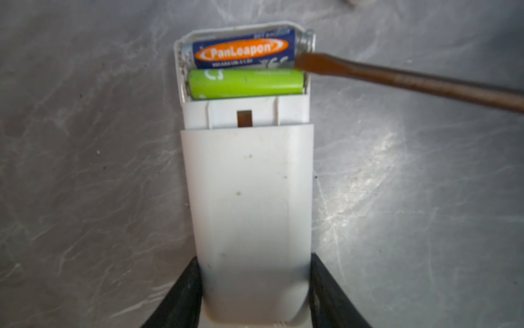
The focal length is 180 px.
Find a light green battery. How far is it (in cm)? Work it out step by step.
Location: (211, 83)
Endpoints: (189, 85), (303, 80)
Size in the image = √((303 - 189)² + (85 - 80)²) = 114 px
Physical size ≈ 4.4 cm
Depth = focal length · physical size / size in the image = 180 · 4.4 / 114 = 6.9 cm
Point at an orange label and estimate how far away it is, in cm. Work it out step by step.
Location: (243, 49)
Endpoints: (195, 54), (288, 44)
Size in the image = √((288 - 195)² + (54 - 44)²) = 94 px
Physical size ≈ 3.5 cm
Depth = focal length · physical size / size in the image = 180 · 3.5 / 94 = 6.7 cm
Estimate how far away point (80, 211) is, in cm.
10.5
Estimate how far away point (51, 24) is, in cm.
8.4
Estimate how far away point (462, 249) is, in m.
0.089
